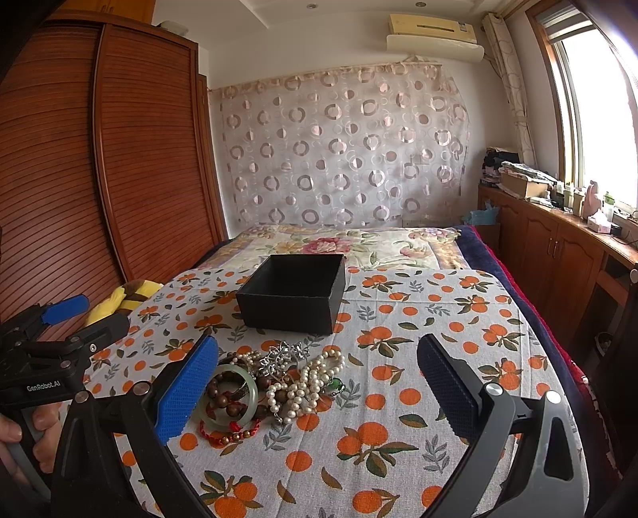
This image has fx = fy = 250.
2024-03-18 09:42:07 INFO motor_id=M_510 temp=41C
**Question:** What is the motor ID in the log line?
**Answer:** The motor ID is M_510.

**Question:** What depth does the camera see the bedspread at (398, 358) at, in millimetres?
**Answer:** Around 252 millimetres

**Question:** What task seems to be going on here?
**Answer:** Putting jewellery into a box

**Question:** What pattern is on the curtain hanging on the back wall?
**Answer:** It has a pattern of rings and round dots.

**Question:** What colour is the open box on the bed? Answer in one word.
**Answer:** Black

